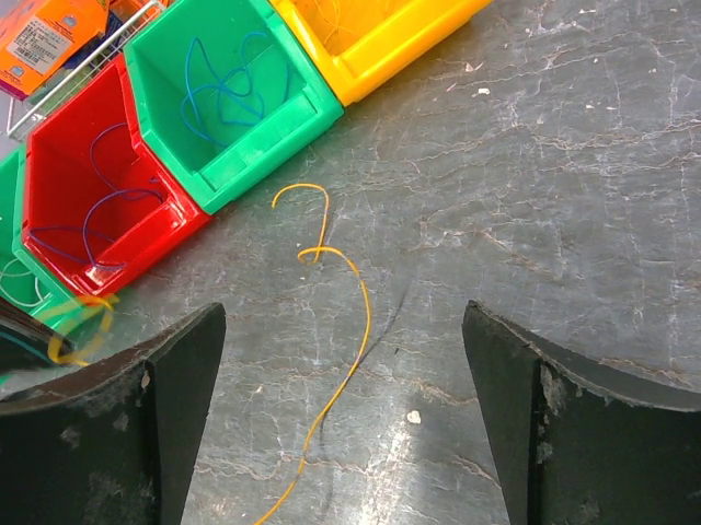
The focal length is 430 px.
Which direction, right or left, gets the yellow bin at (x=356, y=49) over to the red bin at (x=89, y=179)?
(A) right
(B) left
B
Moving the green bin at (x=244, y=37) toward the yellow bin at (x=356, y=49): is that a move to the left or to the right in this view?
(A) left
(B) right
B
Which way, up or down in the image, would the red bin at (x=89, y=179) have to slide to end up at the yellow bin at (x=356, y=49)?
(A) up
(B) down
A
